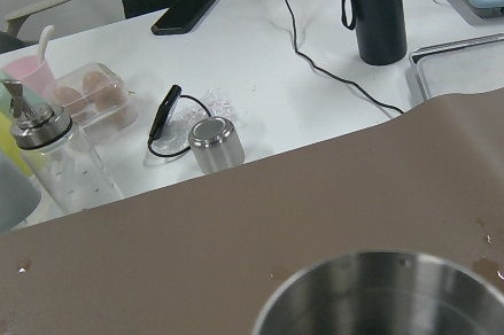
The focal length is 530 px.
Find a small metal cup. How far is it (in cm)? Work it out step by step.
Location: (214, 141)
Endpoints: (193, 152), (236, 136)
Size in pixels = √((236 - 193)² + (152 - 136)²) = 46 px
True size ≈ 5.3 cm
Distance = focal length × true size / size in pixels = 530 × 5.3 / 46 = 61.1 cm
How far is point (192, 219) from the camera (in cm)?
44.5
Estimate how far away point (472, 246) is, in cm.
37.5
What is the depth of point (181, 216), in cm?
45.0
